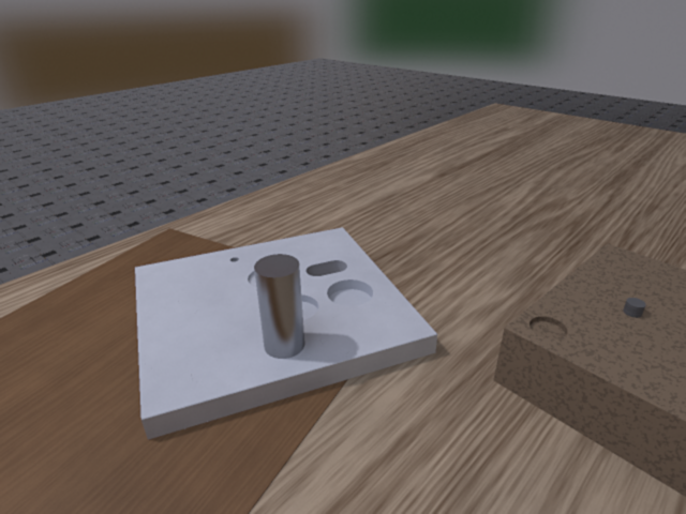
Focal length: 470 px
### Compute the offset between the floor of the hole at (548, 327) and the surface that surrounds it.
about 5 mm

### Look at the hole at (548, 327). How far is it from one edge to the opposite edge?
about 24 mm

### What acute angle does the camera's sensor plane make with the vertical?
about 31°

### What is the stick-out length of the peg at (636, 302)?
about 9 mm

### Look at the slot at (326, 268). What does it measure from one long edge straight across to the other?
about 22 mm

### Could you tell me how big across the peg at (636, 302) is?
about 12 mm

